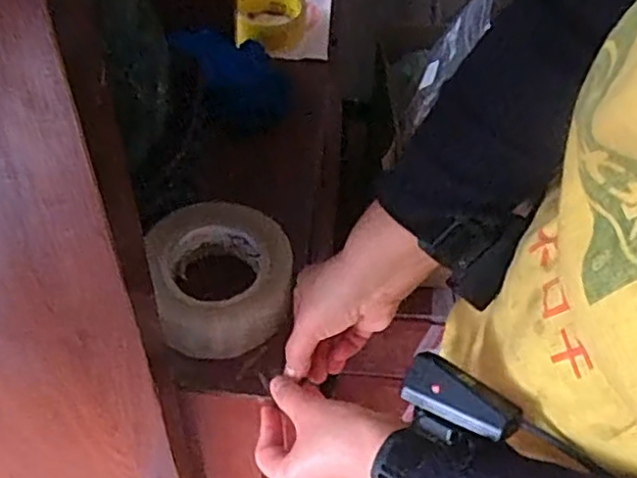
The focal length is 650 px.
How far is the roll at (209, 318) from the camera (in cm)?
53.4
